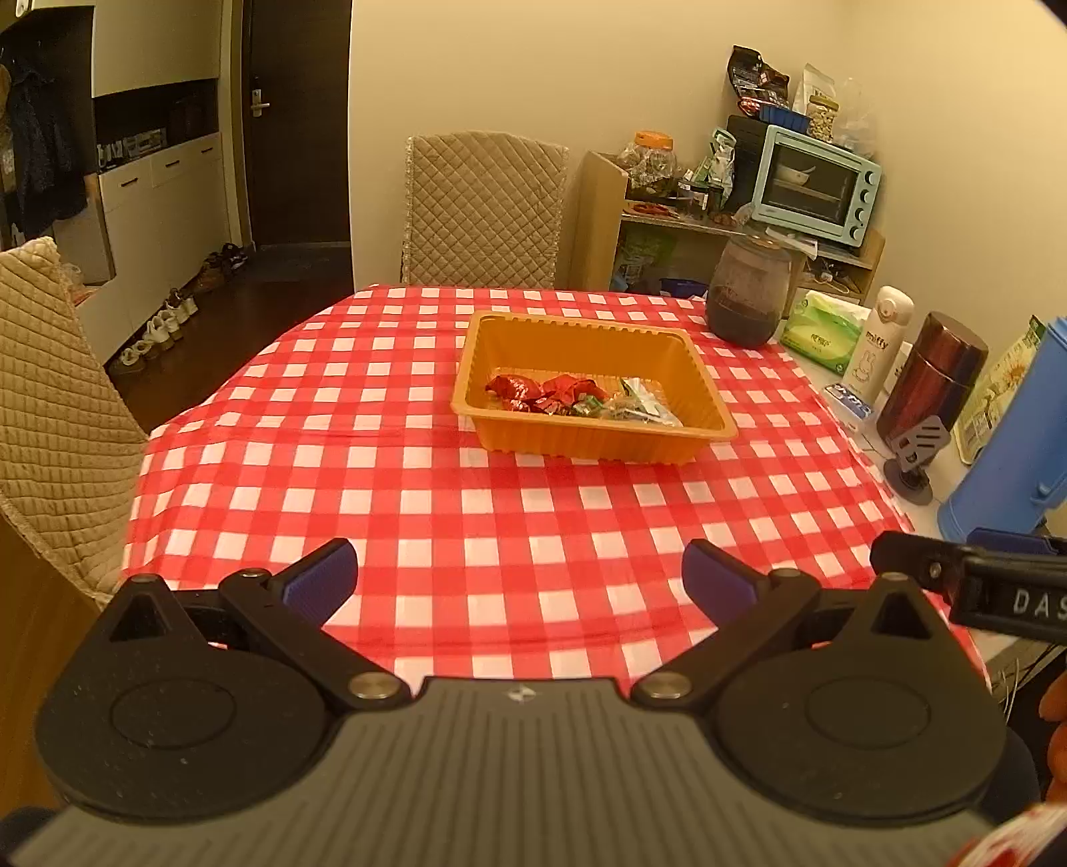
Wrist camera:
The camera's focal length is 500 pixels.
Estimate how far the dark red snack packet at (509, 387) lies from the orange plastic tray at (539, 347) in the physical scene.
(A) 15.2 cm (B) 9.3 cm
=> B
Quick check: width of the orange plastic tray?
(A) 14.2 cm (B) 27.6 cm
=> B
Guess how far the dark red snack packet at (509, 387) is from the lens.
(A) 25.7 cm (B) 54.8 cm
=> B
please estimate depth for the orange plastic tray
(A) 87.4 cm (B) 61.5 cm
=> B
